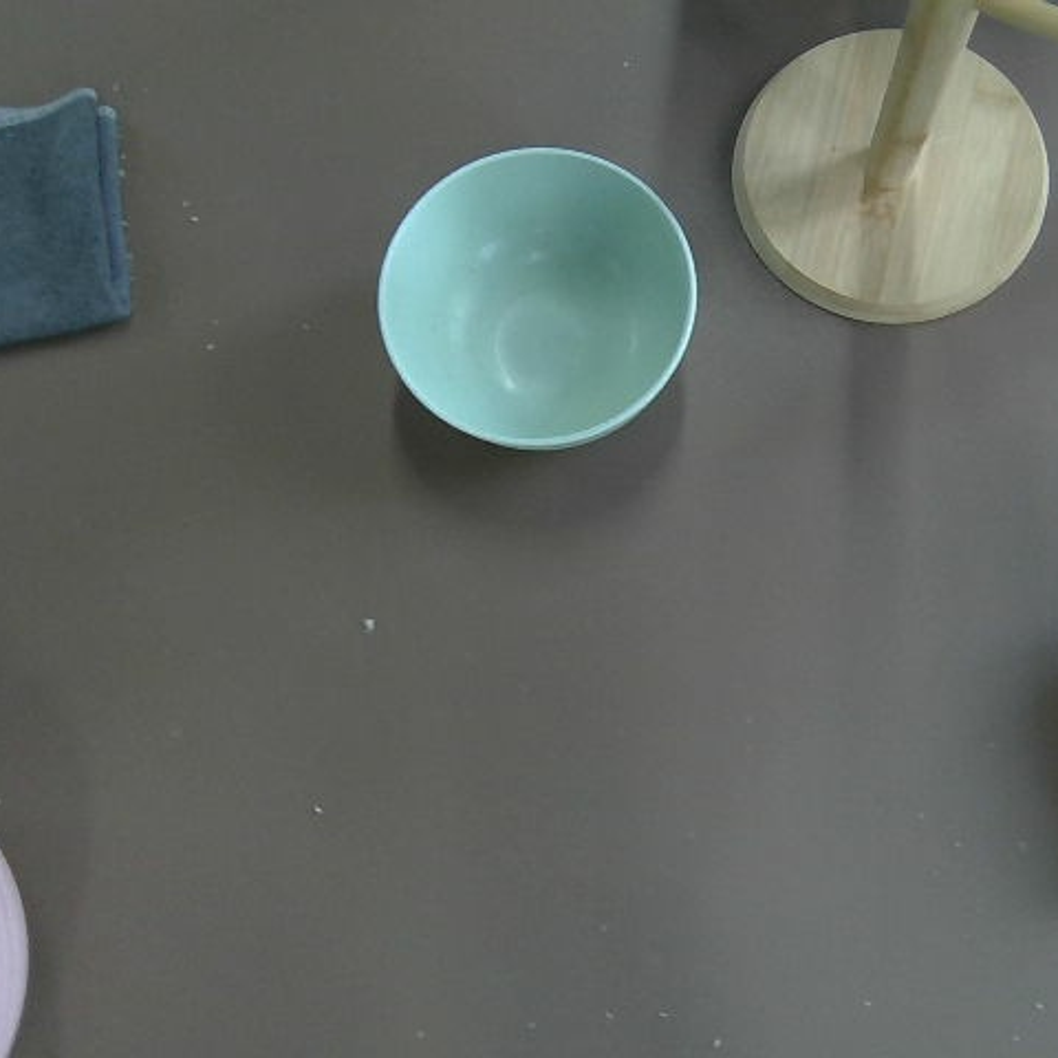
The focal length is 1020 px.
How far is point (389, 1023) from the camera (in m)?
0.426
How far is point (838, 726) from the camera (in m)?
0.445
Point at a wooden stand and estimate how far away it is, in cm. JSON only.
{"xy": [891, 155], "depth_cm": 45.5}
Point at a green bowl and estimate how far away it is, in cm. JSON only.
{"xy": [538, 281], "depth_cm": 47.4}
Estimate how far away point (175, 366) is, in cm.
48.7
